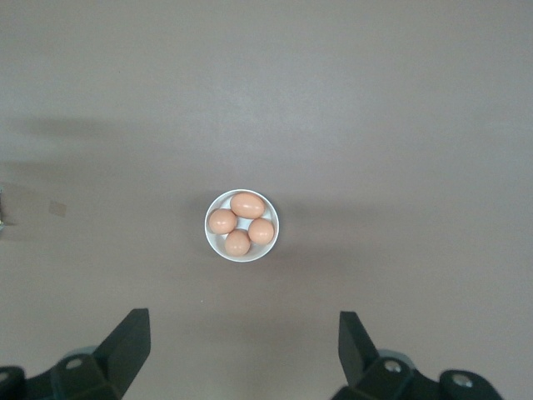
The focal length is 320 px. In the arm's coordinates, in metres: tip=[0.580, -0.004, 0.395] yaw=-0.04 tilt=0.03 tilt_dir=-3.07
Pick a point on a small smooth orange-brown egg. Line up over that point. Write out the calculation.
Small smooth orange-brown egg: pixel (261, 228)
Going straight down, the gripper lands at: (265, 210)
Error right in the picture: about -0.006 m
Error up in the picture: about -0.026 m
Picture right, in the arm's axes = (cos(yaw), sin(yaw)) = (cos(-0.04), sin(-0.04)) = (0.999, -0.040)
Picture up, in the arm's axes = (-sin(yaw), cos(yaw)) = (0.040, 0.999)
Move = error right * picture right + error up * picture up = -0.006 * (0.999, -0.040) + (-0.026) * (0.040, 0.999) = (-0.007, -0.026) m
New position = tip + move = (0.580, -0.004) + (-0.007, -0.026) = (0.573, -0.030) m
Distance to move = sqrt((-0.007)^2 + (-0.026)^2) = 0.027 m
Lined up to begin with (within 0.02 m)? 0.027 >= 0.02, so no
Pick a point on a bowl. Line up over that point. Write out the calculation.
Bowl: pixel (217, 241)
Going straight down, the gripper lands at: (265, 210)
Error right in the picture: about -0.080 m
Error up in the picture: about -0.049 m
Picture right, in the arm's axes = (cos(yaw), sin(yaw)) = (cos(-0.04), sin(-0.04)) = (0.999, -0.040)
Picture up, in the arm's axes = (-sin(yaw), cos(yaw)) = (0.040, 0.999)
Move = error right * picture right + error up * picture up = -0.080 * (0.999, -0.040) + (-0.049) * (0.040, 0.999) = (-0.082, -0.046) m
New position = tip + move = (0.580, -0.004) + (-0.082, -0.046) = (0.498, -0.050) m
Distance to move = sqrt((-0.082)^2 + (-0.046)^2) = 0.094 m
Lined up to begin with (within 0.02 m)? 0.094 >= 0.02, so no
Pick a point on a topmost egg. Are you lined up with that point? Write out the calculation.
Topmost egg: pixel (246, 204)
Going straight down, the gripper lands at: (265, 210)
Error right in the picture: about -0.030 m
Error up in the picture: about 0.013 m
Picture right, in the arm's axes = (cos(yaw), sin(yaw)) = (cos(-0.04), sin(-0.04)) = (0.999, -0.040)
Picture up, in the arm's axes = (-sin(yaw), cos(yaw)) = (0.040, 0.999)
Move = error right * picture right + error up * picture up = -0.030 * (0.999, -0.040) + 0.013 * (0.040, 0.999) = (-0.029, 0.014) m
New position = tip + move = (0.580, -0.004) + (-0.029, 0.014) = (0.551, 0.010) m
Distance to move = sqrt((-0.029)^2 + 0.014^2) = 0.032 m
Lined up (within 0.02 m)? 0.032 >= 0.02, so no
